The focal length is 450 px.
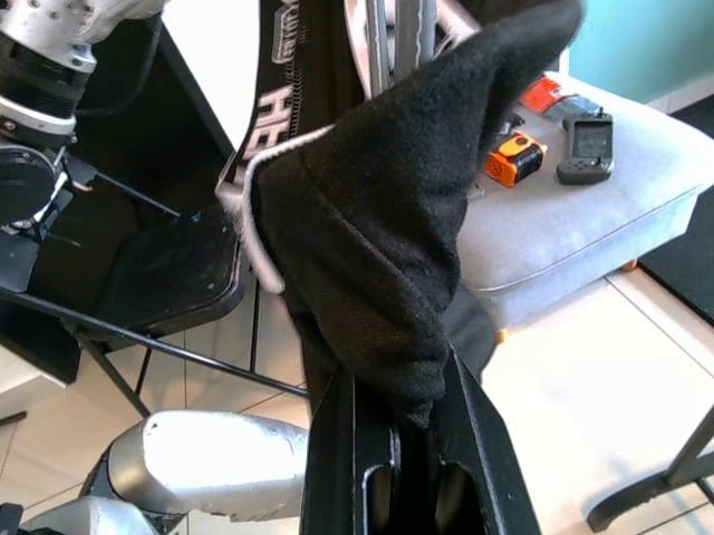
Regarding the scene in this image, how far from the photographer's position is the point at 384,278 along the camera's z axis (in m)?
0.063

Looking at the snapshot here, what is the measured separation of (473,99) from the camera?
0.062 metres

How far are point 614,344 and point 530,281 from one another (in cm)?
33.9

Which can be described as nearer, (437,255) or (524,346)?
(437,255)

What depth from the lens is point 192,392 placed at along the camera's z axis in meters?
1.255

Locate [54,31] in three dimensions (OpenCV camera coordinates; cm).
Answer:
(-20.1, -15.1, 29.3)

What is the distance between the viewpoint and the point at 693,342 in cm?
90.2

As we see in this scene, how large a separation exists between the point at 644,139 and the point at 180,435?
0.900 m

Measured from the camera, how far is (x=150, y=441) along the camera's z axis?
0.364 meters

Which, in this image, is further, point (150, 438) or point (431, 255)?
point (150, 438)

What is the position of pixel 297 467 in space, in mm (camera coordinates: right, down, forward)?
(-61, 205, 442)

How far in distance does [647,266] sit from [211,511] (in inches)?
41.88

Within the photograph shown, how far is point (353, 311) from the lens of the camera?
0.067 m

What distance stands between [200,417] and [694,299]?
3.408ft

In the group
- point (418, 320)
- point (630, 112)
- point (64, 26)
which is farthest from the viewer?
point (630, 112)

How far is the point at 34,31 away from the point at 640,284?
45.44 inches

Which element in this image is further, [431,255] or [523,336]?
[523,336]

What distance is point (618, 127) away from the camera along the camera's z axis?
866 mm

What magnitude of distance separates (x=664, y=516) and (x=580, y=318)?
1.335 ft

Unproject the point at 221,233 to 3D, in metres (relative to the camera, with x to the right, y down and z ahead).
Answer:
(-0.319, -0.065, 1.041)

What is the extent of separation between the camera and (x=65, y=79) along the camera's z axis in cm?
31.6

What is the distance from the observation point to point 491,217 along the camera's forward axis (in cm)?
81.2

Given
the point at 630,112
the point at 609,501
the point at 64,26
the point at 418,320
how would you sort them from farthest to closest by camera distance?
1. the point at 630,112
2. the point at 609,501
3. the point at 64,26
4. the point at 418,320
